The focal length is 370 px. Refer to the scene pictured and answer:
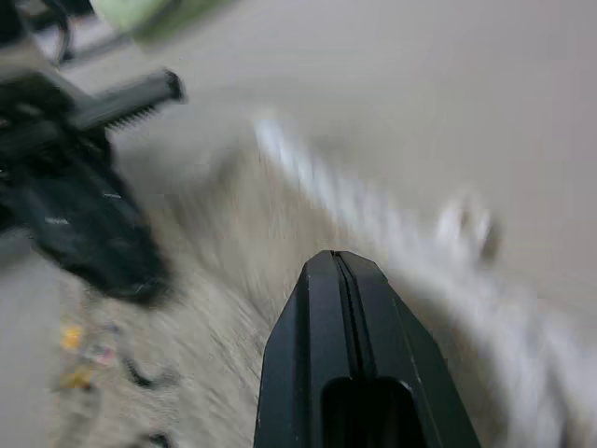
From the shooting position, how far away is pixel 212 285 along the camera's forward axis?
112 millimetres

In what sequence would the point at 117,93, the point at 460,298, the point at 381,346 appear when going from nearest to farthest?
the point at 381,346 → the point at 460,298 → the point at 117,93

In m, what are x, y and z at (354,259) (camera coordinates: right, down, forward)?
(0.014, 0.008, 0.085)

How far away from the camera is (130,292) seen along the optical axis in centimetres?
12.1

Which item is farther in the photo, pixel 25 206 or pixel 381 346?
pixel 25 206

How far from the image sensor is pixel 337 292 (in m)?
0.073

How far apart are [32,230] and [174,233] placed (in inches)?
1.87

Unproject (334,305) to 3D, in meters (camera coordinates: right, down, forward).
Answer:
(0.008, 0.015, 0.070)

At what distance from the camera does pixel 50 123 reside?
138 mm

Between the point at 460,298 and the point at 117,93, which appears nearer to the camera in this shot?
the point at 460,298

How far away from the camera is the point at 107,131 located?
0.150m

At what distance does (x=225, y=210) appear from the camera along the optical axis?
140mm

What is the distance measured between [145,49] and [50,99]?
24.5 centimetres

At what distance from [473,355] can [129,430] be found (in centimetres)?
10.0

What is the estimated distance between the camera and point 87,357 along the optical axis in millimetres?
132

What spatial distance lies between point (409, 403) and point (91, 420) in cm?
10.9

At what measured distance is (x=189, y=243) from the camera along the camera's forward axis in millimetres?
133

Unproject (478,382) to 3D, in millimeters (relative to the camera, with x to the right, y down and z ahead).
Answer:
(43, 37, 86)

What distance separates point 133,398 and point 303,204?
0.277 feet

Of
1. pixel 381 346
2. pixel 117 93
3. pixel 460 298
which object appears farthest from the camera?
pixel 117 93

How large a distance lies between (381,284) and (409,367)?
0.019 m

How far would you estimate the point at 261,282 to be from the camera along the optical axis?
0.360 feet
